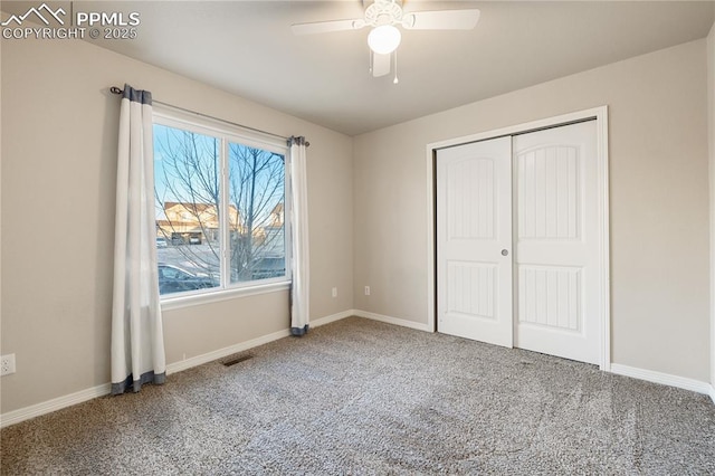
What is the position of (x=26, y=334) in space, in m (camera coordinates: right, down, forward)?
(-2.01, 0.59, 1.99)

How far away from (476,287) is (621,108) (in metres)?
1.93

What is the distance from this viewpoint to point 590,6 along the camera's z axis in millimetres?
1906

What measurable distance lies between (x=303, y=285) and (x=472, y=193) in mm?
2038

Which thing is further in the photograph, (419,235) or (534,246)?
(419,235)

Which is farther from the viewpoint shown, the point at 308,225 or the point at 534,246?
the point at 308,225

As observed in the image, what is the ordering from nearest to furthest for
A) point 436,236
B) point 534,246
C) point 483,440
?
point 483,440 → point 534,246 → point 436,236

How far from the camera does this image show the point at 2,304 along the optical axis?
190 centimetres

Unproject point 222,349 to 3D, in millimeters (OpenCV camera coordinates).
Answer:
(-1241, 1025, 3014)

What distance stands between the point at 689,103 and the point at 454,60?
1650 mm

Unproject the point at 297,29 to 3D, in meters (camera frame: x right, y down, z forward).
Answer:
(-0.33, -1.15, 1.81)

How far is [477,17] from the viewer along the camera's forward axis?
64.5 inches

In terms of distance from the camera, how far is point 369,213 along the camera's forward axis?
425cm

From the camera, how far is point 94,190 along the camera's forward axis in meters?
2.25

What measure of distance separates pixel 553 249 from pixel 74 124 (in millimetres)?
3815

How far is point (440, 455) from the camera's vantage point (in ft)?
5.42

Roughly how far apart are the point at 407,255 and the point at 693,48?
9.26 feet

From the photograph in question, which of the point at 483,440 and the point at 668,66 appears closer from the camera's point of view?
the point at 483,440

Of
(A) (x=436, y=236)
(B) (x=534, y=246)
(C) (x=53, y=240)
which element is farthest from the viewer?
(A) (x=436, y=236)

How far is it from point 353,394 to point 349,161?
2.96 meters

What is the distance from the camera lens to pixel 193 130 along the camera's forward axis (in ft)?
9.44

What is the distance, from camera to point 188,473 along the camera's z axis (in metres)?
1.55

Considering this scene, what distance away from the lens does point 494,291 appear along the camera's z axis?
10.8 ft
